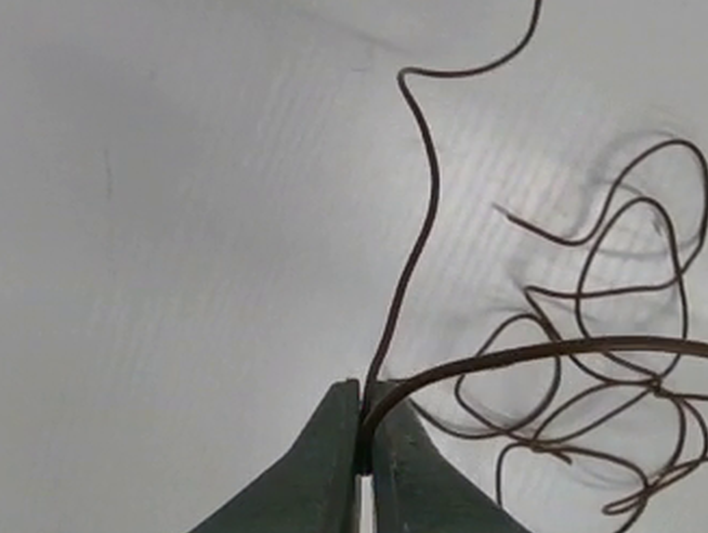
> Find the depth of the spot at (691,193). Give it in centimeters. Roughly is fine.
29 cm
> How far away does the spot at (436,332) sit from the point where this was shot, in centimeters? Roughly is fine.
30 cm
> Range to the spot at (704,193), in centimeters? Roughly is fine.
29 cm
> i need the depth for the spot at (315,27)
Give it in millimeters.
271 mm
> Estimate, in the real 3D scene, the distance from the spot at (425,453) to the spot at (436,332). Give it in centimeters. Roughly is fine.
19 cm
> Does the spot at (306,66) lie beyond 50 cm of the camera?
no
